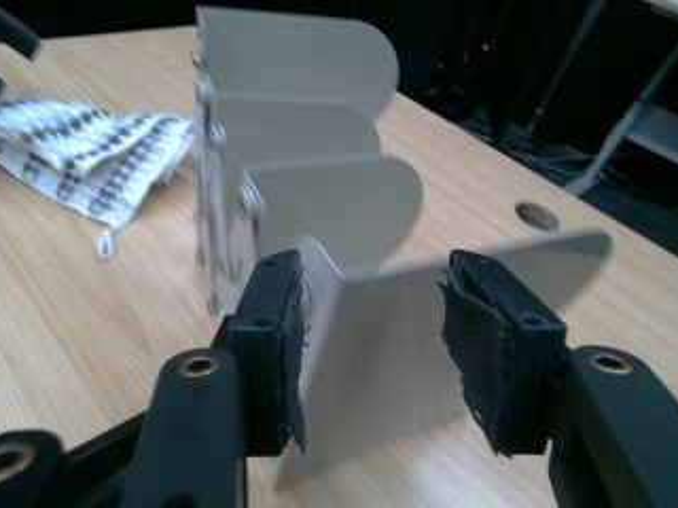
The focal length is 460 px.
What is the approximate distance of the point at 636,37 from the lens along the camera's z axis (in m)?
1.72

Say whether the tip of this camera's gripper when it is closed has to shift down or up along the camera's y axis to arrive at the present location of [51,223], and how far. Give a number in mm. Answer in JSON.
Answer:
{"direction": "up", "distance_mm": 30}

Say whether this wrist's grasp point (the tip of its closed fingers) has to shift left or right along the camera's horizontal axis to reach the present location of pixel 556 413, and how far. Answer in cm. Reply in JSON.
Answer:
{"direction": "right", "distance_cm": 2.5}

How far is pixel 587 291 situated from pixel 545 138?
6.451ft

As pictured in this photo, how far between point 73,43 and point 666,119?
76.82 inches

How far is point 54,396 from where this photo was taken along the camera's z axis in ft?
0.83

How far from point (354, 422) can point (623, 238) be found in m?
0.41

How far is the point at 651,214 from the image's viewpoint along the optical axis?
6.156ft

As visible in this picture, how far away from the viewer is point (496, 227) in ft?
1.50

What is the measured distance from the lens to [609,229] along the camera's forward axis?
501 mm

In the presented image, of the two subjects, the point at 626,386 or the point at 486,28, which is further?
the point at 486,28

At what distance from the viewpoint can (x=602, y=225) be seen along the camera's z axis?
0.50 metres

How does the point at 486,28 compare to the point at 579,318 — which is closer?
the point at 579,318

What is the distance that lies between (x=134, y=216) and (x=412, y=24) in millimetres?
1518

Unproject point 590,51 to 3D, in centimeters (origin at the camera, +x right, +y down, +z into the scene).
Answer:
(101.8, -82.2, 186.3)

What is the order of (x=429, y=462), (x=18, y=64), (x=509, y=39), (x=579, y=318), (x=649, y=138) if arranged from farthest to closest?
(x=509, y=39), (x=649, y=138), (x=18, y=64), (x=579, y=318), (x=429, y=462)

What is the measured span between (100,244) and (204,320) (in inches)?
4.08

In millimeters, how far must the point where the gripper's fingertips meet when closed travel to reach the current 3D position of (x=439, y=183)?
404

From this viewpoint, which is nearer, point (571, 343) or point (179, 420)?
point (179, 420)

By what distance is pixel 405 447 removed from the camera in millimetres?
275

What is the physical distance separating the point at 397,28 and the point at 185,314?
1.58 m

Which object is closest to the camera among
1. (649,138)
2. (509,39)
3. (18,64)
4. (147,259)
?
(147,259)

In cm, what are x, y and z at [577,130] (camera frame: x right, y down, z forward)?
(106.4, -55.4, 205.5)

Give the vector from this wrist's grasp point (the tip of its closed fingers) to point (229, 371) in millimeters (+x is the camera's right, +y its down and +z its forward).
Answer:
(-24, 10, -47)

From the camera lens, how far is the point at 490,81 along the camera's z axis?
2077 millimetres

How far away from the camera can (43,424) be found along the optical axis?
0.24 meters

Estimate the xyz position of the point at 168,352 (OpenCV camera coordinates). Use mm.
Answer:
(-106, 61, 286)
